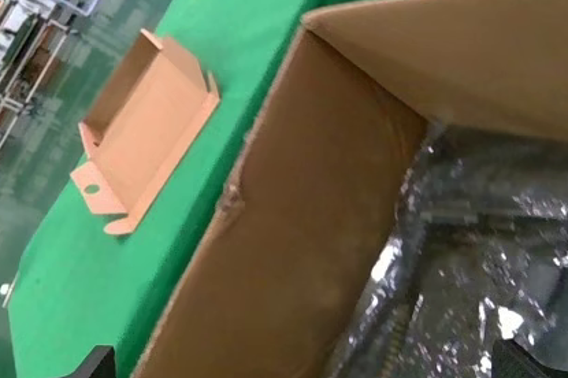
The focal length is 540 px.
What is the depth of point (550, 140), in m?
0.306
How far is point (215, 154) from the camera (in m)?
0.722
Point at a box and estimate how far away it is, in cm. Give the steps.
Position in the image: (156, 102)
Opposite edges: (88, 205), (188, 54)
Size in the image = √((188 − 88)² + (205 − 54)²) = 181 px
Physical size ≈ 29.2 cm
Distance from the camera = focal length × physical size / size in the image = 540 × 29.2 / 181 = 87.1 cm
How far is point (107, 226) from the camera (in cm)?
82.4
